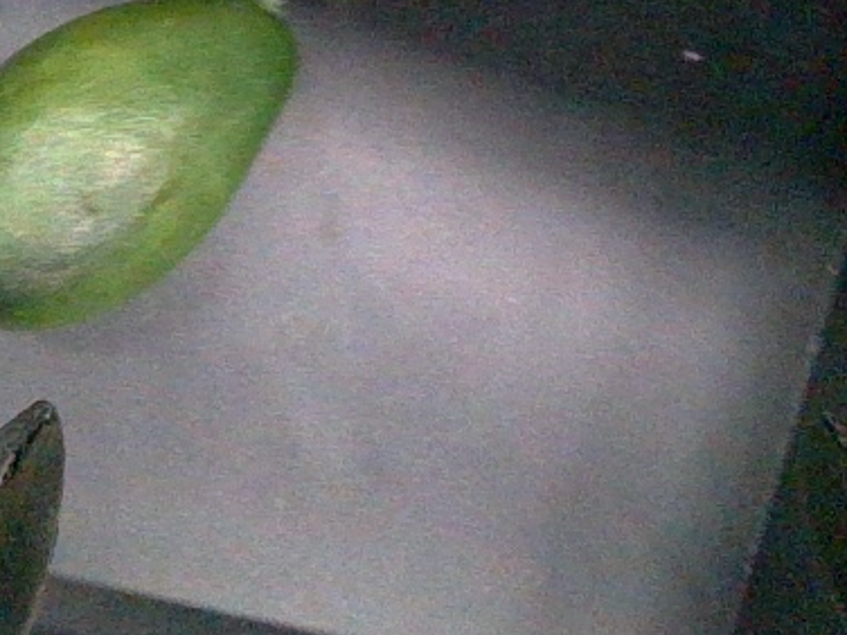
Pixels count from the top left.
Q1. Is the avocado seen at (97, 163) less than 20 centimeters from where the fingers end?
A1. Yes.

